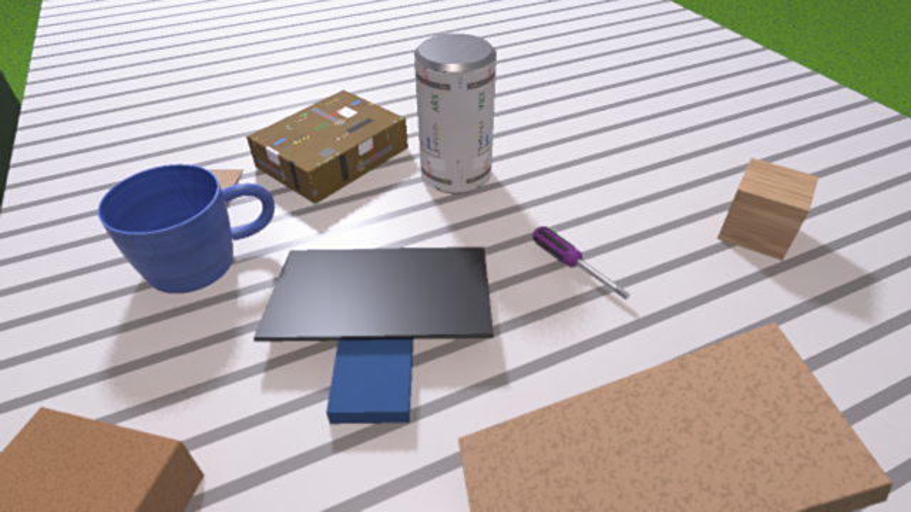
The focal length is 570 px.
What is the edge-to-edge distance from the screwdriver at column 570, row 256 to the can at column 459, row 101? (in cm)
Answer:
~7.8 centimetres
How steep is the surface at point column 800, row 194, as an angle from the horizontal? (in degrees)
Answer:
~0°
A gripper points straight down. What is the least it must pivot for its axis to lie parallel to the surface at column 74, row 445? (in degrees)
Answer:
~90°
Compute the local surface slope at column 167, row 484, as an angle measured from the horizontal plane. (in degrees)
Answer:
~90°
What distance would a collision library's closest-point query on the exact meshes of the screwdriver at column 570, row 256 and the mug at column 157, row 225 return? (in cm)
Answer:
~20.5 centimetres
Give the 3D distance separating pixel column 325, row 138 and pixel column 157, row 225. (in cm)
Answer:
~15.8 centimetres
